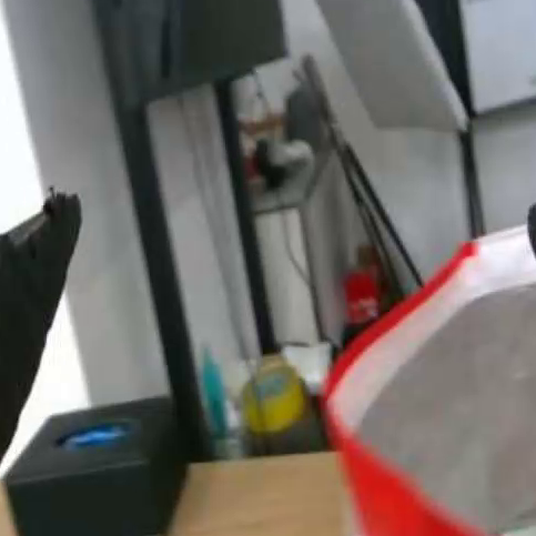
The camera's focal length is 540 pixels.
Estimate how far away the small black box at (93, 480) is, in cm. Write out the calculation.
Real size ≈ 22.3 cm
Edges: (7, 497), (186, 464)
Apparent size = √((186 − 7)² + (497 − 464)²) = 182 px
Depth = focal length × real size ÷ apparent size = 540 × 22.3 ÷ 182 = 66.2 cm
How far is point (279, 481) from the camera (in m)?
0.714
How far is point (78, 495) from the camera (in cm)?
65.2
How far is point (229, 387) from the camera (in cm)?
114.5
